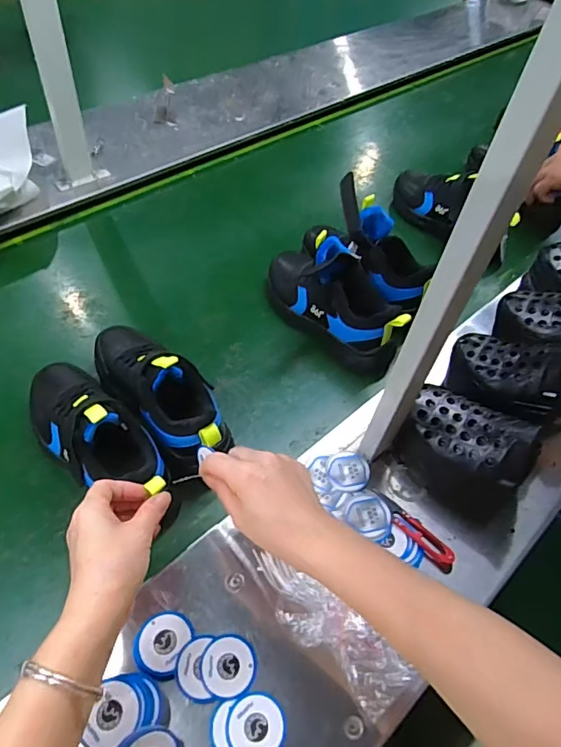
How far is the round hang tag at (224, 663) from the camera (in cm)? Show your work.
Edge pixels: (227, 634), (227, 699)
Real size parallel to the image plane ≈ 5.7 cm
Apparent size = 699 - 634 = 65 px
Focal length ≈ 490 px
Distance = focal length * real size / apparent size = 490 * 5.7 / 65 = 43.0 cm
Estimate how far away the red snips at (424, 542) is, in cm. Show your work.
Edge pixels: (393, 514), (453, 566)
Real size parallel to the image plane ≈ 8.4 cm
Apparent size = sqrt((453 - 393)^2 + (566 - 514)^2) = 79 px
Distance = focal length * real size / apparent size = 490 * 8.4 / 79 = 52.1 cm
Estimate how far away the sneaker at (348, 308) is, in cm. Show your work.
Edge pixels: (276, 255), (397, 348)
Real size parallel to the image plane ≈ 20.9 cm
Apparent size = sqrt((397 - 276)^2 + (348 - 255)^2) = 153 px
Distance = focal length * real size / apparent size = 490 * 20.9 / 153 = 66.9 cm
